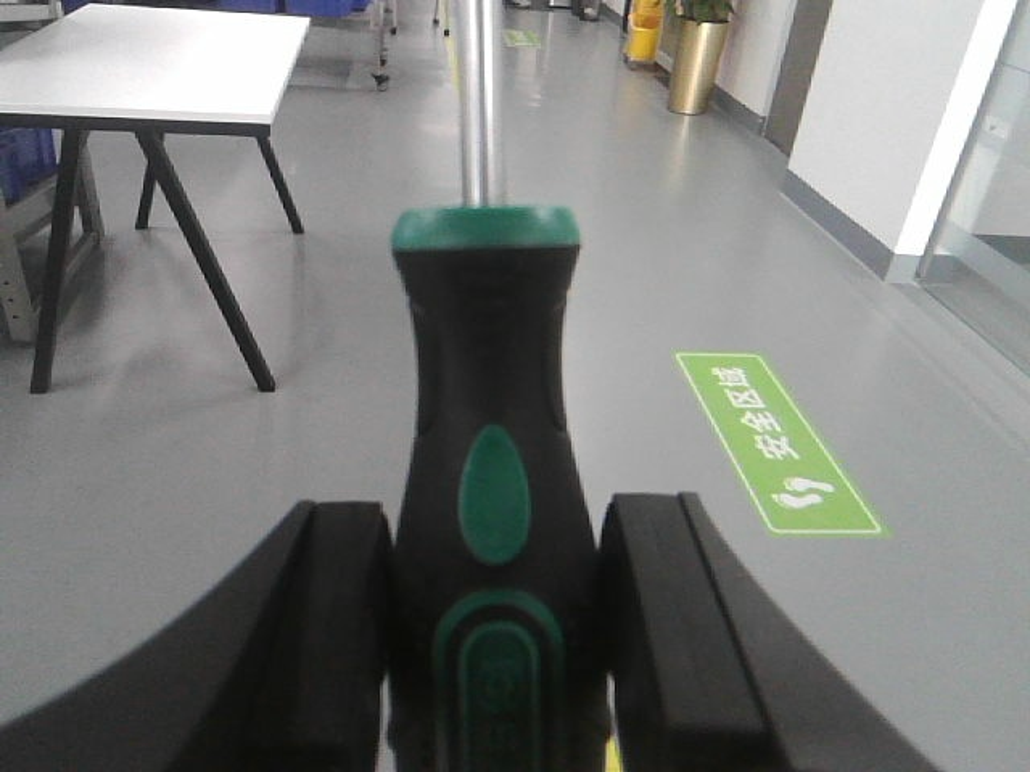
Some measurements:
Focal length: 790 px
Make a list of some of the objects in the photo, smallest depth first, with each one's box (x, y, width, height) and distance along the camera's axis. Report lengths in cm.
white table: [0, 5, 309, 387], 176.0 cm
green floor sign: [676, 352, 209, 184], 181.3 cm

